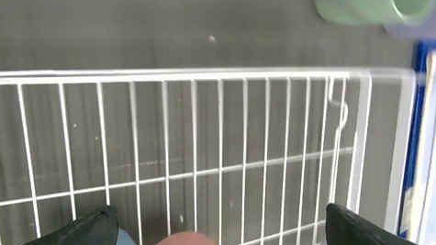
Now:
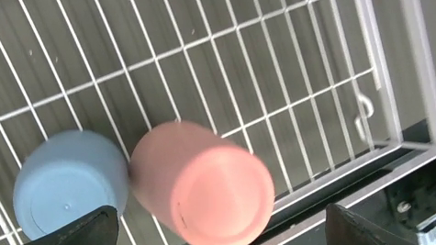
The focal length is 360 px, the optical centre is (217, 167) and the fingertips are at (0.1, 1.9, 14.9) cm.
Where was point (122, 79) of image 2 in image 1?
[155, 185]
